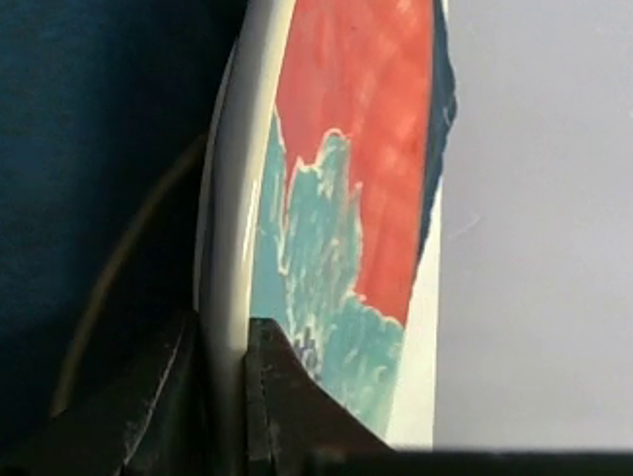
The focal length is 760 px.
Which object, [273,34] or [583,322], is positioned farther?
[583,322]

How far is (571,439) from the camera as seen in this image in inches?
24.09

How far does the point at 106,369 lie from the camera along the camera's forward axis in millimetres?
147

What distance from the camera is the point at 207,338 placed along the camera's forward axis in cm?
12.4

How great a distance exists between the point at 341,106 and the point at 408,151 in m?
0.073

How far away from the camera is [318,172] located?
22.3 centimetres

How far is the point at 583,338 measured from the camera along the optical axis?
1.918 feet

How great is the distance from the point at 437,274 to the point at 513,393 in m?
0.137

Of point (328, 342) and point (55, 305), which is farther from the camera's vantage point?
point (328, 342)

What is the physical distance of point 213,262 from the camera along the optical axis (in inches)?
4.94

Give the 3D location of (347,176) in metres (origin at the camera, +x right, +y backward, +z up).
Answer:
(0.010, -0.254, 0.020)

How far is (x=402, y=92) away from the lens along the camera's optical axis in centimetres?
28.5

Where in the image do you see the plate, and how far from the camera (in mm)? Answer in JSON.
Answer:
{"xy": [347, 112], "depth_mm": 243}

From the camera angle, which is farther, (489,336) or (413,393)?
(489,336)

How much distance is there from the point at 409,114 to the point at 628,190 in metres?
0.305

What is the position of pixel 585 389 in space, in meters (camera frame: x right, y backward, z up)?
(0.204, -0.596, -0.115)

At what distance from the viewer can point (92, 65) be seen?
5.27 inches
